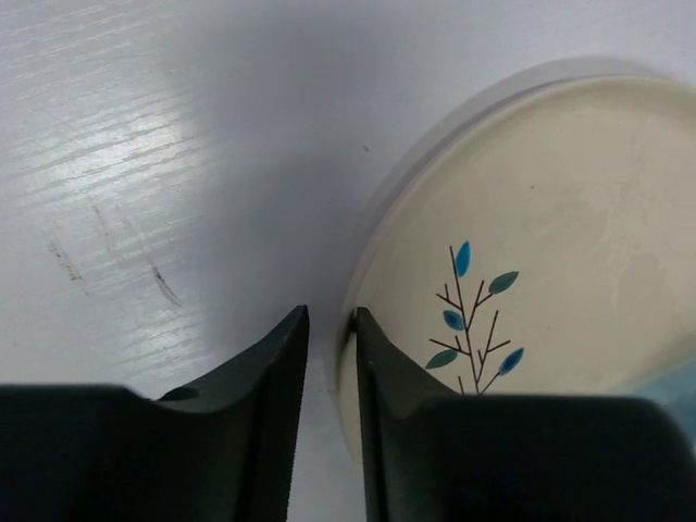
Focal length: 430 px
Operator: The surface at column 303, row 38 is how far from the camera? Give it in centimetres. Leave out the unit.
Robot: 12.5
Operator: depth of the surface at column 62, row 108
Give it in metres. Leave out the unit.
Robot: 0.117
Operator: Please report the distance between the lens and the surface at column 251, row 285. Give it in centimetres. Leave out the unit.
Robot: 14.5
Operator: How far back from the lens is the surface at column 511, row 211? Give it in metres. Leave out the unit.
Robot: 0.154
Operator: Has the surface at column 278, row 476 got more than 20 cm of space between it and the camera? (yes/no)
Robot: No
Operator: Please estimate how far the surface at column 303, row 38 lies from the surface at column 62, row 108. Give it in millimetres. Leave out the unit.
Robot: 71
